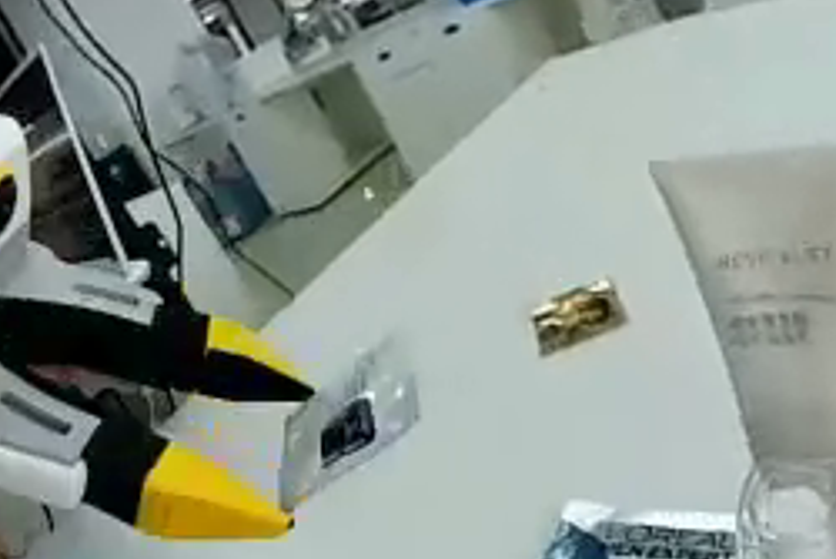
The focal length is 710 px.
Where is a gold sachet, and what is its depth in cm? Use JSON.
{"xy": [576, 312], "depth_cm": 47.7}
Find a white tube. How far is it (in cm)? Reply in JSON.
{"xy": [774, 312], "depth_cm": 15.4}
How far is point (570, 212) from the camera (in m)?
0.618
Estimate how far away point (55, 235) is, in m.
0.762
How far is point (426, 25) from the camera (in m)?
2.729
